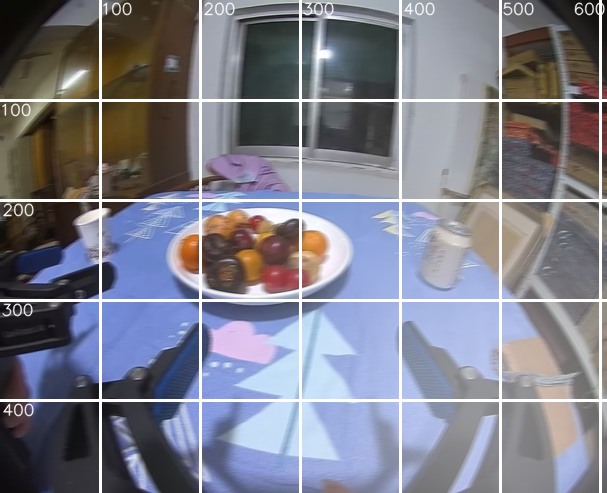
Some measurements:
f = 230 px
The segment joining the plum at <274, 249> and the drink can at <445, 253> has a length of 22.5 centimetres.
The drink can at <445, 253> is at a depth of 27.6 centimetres.
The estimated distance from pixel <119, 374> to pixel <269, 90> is 161.6 centimetres.
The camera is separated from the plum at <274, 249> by 27.3 centimetres.
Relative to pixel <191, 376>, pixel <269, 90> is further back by 114.3 centimetres.
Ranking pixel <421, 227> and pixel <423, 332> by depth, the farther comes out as pixel <421, 227>.
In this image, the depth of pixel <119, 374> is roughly 15.0 centimetres.
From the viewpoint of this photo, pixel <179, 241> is 30.7 centimetres away.
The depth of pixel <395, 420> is 14.6 centimetres.
